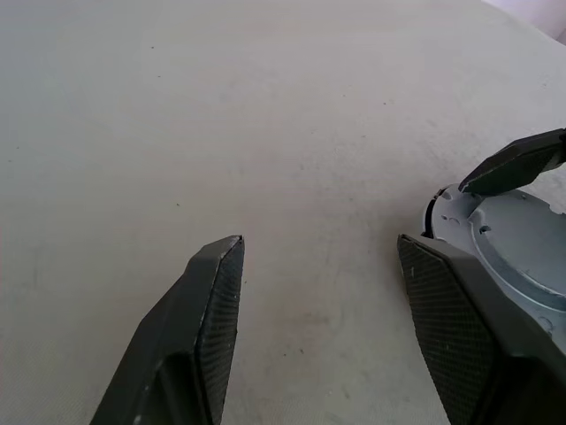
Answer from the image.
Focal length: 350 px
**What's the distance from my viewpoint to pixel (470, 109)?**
~31.5 cm

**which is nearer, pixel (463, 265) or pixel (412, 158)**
pixel (463, 265)

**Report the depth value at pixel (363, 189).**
~21.3 cm

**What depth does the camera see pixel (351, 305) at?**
~15.9 cm

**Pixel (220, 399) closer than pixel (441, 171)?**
yes

